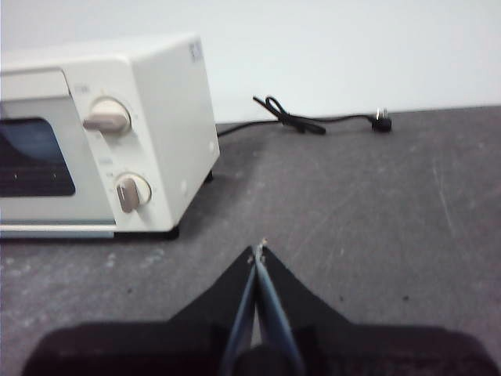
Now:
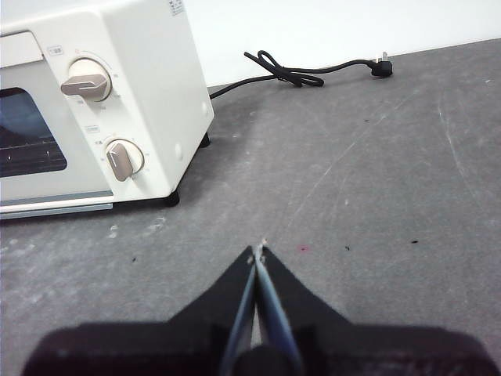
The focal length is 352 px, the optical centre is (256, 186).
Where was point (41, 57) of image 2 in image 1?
[67, 94]
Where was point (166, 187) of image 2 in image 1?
[169, 222]
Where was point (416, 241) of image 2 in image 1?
[407, 298]
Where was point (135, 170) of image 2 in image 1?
[141, 203]
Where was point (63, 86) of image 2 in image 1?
[84, 122]
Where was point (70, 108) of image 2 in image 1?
[87, 141]
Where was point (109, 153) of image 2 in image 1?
[120, 186]
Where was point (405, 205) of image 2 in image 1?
[398, 261]
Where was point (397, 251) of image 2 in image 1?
[388, 306]
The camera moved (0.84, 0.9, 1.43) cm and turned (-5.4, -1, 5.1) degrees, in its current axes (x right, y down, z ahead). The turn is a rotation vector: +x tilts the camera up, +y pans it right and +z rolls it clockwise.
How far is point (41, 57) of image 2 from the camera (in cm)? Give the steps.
Match in image 1: (67, 94)
Lens distortion: small
Without the rotation = (67, 94) rotated by (5.4, 1, -5.1) degrees = (61, 76)
Parallax in x = 61 - 41 = 20 px
Pixels from centre = 61 - 256 = -195 px
Depth = (focal length × move right - pixels from centre × move ahead) / parallax = (352 × 0.84 - (-195) × 1.43) / 20 = (295.68 - (-278.85)) / 20 = 574.53 / 20 = 28.7 cm
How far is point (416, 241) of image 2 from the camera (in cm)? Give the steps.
Match in image 1: (407, 298)
Lens distortion: small
Without the rotation = (407, 298) rotated by (5.4, 1, -5.1) degrees = (418, 249)
Parallax in y = 249 - 241 = 8 px, too small to triangulate
Depth by eye ≈ 28.5 cm
